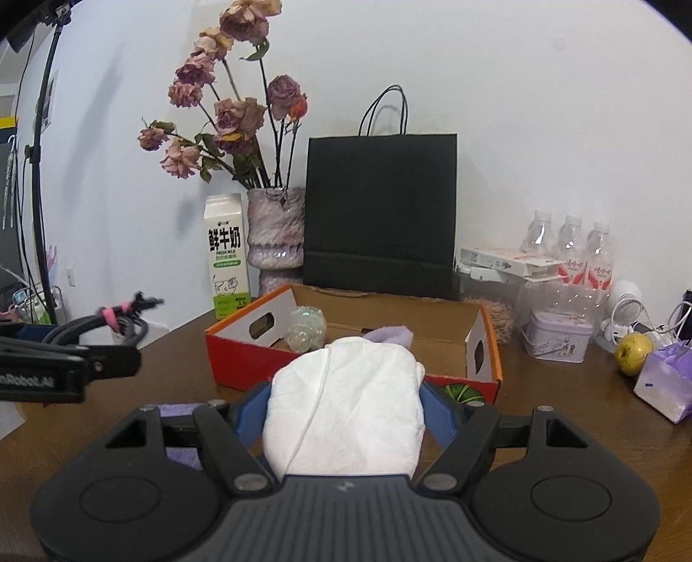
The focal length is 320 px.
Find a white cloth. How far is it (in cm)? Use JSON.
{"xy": [344, 410], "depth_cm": 11.6}
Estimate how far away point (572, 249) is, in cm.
46.8
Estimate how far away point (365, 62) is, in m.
0.492
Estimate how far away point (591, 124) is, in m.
0.387
